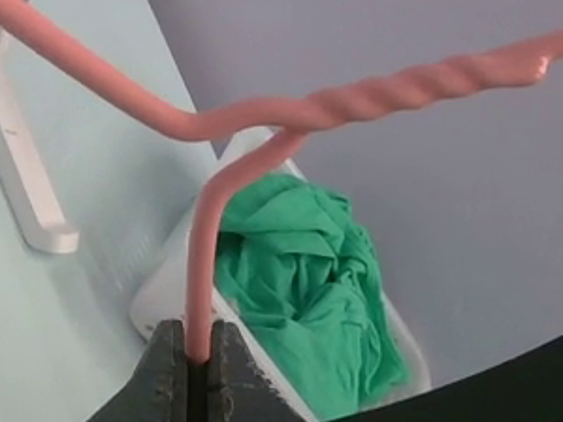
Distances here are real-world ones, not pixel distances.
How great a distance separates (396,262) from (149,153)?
0.295 metres

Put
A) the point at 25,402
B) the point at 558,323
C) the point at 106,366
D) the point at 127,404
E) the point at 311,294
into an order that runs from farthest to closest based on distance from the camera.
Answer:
the point at 558,323
the point at 311,294
the point at 106,366
the point at 25,402
the point at 127,404

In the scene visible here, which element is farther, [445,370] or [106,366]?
[445,370]

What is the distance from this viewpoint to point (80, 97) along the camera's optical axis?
0.660m

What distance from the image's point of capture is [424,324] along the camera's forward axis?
2.652 feet

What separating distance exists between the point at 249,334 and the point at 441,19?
419 millimetres

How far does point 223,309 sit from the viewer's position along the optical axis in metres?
0.510

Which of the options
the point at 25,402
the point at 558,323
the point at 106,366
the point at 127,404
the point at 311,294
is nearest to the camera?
the point at 127,404

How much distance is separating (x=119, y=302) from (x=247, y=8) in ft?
1.432

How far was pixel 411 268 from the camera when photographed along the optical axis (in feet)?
2.662

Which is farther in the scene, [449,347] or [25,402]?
[449,347]

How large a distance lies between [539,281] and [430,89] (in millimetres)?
698

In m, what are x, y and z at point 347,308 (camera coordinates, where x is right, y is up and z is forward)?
(0.059, -0.088, 0.672)

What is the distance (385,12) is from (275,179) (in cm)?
25.7

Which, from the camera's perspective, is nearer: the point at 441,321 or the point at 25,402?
the point at 25,402

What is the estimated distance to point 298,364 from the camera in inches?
22.83

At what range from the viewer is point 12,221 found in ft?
1.693

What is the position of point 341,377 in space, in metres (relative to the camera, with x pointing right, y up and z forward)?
(0.053, -0.150, 0.664)

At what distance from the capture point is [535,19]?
29.61 inches

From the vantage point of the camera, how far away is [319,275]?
0.659 metres

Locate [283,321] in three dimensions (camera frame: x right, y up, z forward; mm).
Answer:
(1, -87, 581)

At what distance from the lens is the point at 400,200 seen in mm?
814

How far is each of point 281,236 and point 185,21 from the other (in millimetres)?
382
